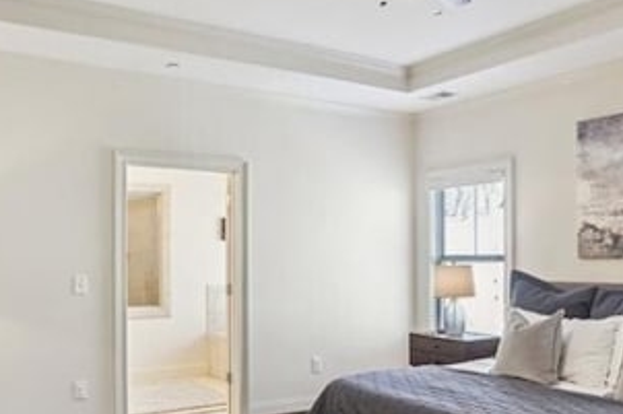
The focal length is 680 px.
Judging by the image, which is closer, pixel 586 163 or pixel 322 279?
pixel 586 163

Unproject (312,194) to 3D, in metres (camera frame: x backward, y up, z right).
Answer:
(-5.72, 0.09, 0.00)

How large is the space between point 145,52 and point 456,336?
3062 mm

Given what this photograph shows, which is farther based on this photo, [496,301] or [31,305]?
[496,301]

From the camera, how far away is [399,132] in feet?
20.5

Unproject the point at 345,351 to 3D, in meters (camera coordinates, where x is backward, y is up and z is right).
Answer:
(-5.83, -1.26, 0.29)

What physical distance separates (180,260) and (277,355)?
241 centimetres

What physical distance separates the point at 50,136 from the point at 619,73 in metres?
3.81

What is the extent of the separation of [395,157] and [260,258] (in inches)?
65.2

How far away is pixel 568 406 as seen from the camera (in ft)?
10.2

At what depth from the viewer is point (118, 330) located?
15.4ft

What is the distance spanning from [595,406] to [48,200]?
3.50 metres

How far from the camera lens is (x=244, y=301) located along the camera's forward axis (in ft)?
17.3

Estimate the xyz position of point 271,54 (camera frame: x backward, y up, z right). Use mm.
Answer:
(-4806, 1047, -284)

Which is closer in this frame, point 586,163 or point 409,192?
point 586,163

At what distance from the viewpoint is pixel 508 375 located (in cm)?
379

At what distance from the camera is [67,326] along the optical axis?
4514 mm

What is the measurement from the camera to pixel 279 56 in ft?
15.9

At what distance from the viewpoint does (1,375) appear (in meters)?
4.26

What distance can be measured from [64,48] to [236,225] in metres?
1.79

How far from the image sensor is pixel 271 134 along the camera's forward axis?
5512 mm
